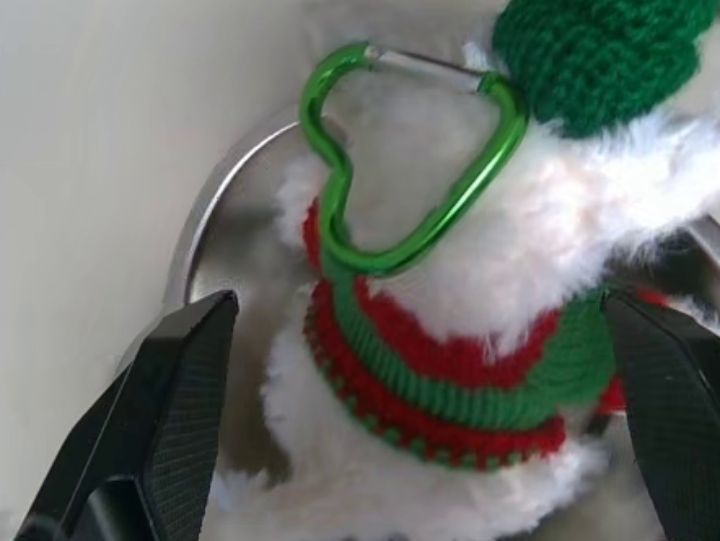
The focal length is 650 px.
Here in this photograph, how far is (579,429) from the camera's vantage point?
0.475ft

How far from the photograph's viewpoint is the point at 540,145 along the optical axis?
0.106 meters

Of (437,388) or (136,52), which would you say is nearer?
(437,388)

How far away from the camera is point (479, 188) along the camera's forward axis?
107 millimetres

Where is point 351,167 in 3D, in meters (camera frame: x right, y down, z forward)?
(-0.002, -0.020, 0.124)

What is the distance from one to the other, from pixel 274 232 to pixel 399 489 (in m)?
0.084

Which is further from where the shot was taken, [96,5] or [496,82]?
[96,5]

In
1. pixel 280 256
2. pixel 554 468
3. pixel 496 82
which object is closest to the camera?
pixel 496 82

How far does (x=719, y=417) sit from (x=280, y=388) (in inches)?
4.27

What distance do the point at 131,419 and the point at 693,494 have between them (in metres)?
0.068

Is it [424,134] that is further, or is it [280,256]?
[280,256]

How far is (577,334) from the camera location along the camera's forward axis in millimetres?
126

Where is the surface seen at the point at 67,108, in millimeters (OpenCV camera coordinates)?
(-111, -62, 243)

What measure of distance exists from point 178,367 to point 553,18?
7.8cm

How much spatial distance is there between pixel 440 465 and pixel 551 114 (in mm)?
79

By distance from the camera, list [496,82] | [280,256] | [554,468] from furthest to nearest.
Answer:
[280,256] → [554,468] → [496,82]

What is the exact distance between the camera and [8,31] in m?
0.257

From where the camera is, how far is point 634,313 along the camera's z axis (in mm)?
97

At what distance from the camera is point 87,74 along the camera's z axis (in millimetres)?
243

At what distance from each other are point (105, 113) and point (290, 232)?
0.108 metres

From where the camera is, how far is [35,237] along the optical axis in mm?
236

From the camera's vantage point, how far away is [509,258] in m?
0.111

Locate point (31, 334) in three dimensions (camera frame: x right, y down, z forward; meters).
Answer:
(-0.117, 0.023, 0.228)
